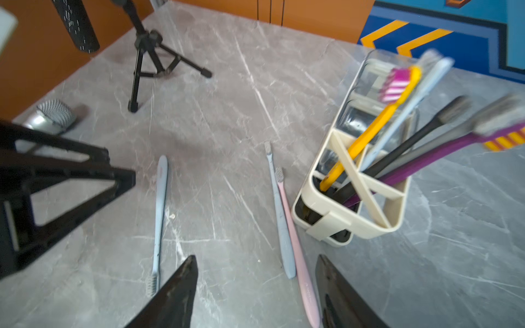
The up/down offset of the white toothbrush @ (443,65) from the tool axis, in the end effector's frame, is 86 millimeters up.
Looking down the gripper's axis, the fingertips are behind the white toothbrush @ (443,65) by 66 millimeters.
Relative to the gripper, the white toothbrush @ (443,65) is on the right.
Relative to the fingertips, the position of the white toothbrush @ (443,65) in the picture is higher.
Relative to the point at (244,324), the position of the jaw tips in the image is higher.
